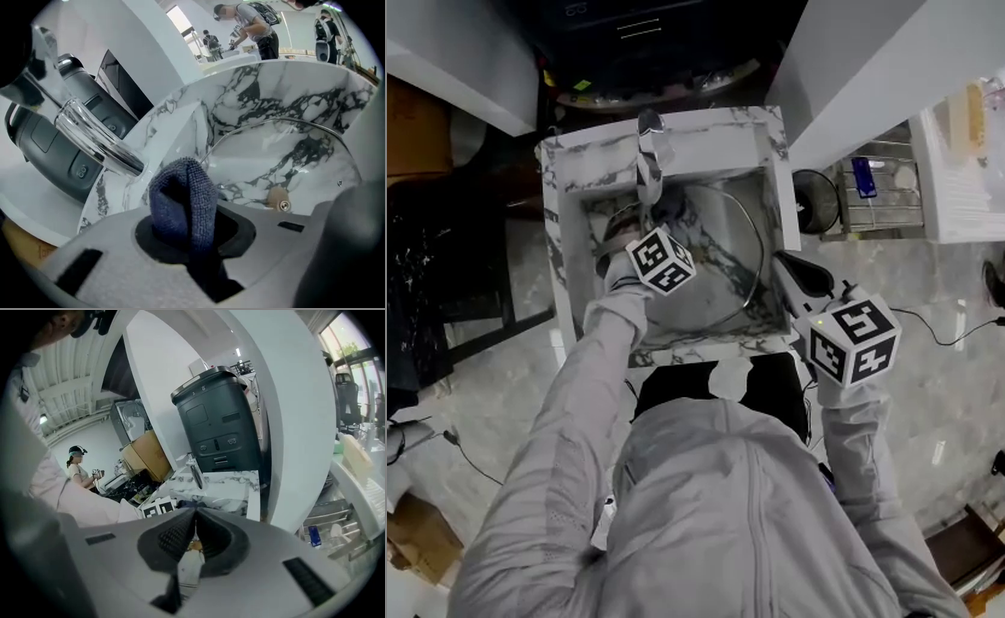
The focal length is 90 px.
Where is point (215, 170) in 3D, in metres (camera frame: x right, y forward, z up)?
(0.055, 0.214, -0.041)

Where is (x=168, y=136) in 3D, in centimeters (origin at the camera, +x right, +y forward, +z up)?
(-4.2, 15.1, 3.0)

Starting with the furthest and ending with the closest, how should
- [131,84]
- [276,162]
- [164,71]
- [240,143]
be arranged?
[131,84] → [164,71] → [240,143] → [276,162]

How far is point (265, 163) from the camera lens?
161mm

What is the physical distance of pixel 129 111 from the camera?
0.667 metres

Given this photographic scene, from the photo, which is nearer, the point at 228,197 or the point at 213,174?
the point at 228,197

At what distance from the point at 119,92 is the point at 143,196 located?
0.840m

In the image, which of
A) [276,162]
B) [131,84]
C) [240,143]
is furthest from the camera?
[131,84]

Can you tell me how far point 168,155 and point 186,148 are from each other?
39 millimetres

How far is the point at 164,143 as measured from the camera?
14.1 centimetres

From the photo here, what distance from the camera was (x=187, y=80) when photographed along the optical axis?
0.291 m

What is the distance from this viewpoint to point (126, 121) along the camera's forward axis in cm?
41.1

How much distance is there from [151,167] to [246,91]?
21.5 cm

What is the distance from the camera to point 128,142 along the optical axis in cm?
15.3

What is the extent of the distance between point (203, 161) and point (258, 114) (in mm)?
165

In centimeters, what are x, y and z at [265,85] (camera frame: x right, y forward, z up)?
(13.0, 11.3, 12.3)

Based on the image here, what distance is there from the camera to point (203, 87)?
0.550ft

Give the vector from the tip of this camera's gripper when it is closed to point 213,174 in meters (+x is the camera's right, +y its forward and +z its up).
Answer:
(0.042, 0.099, 0.003)

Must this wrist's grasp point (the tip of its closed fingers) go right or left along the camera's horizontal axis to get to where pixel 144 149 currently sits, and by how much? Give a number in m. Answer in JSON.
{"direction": "left", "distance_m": 0.102}

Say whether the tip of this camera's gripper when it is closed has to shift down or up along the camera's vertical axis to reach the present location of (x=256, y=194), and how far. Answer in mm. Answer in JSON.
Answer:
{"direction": "down", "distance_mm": 23}

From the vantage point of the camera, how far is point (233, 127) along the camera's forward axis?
0.231 metres

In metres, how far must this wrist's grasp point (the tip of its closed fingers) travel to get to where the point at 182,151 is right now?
0.073

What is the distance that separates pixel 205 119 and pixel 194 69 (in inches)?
12.70

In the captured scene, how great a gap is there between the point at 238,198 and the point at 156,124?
229 mm

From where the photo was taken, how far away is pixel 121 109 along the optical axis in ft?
1.304

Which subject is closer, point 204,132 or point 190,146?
point 190,146
